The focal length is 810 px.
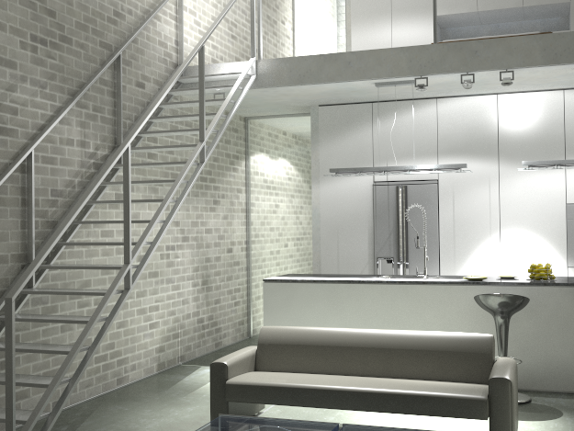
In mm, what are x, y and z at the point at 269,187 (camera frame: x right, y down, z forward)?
(-239, -371, 10952)

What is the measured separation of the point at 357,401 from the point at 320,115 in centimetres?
517

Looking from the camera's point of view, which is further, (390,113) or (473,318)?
(390,113)

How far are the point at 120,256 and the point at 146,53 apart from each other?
2140mm

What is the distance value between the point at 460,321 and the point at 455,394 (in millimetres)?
2385

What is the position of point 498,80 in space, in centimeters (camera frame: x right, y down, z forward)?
(219, -140, 864)

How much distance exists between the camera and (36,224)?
637 cm

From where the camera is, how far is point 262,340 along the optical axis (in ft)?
21.3

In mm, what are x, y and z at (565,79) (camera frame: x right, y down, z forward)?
(2881, -1414, 8692)

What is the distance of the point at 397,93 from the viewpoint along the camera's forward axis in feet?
30.6

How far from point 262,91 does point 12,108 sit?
3455mm

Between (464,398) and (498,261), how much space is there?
14.3 ft

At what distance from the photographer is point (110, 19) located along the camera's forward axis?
757 cm

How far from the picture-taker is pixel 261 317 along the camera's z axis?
10971 millimetres

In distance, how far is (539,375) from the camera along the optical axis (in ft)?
24.6

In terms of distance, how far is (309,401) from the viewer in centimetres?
564

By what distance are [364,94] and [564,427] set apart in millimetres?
4461

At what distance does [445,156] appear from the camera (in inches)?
379

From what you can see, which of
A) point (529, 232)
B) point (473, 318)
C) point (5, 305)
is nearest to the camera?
point (5, 305)

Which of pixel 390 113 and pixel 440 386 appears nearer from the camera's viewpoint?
pixel 440 386

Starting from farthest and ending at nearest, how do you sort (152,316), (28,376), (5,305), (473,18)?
(473,18)
(152,316)
(28,376)
(5,305)

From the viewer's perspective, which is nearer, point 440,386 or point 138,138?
point 440,386

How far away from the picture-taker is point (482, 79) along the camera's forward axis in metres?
8.56
